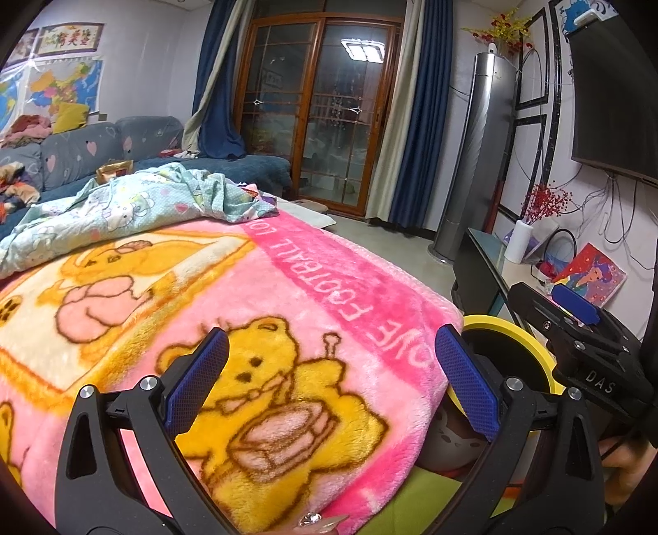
- Which would the camera see as farther away: the spot at x=411, y=106 or the spot at x=286, y=236?
- the spot at x=411, y=106
- Which would the camera see as farther away: the spot at x=353, y=176 or the spot at x=443, y=248?
- the spot at x=353, y=176
- Which would the camera see as farther away: the spot at x=156, y=233 or the spot at x=261, y=173?
- the spot at x=261, y=173
- please estimate depth for the spot at x=471, y=217
- 5.7 feet
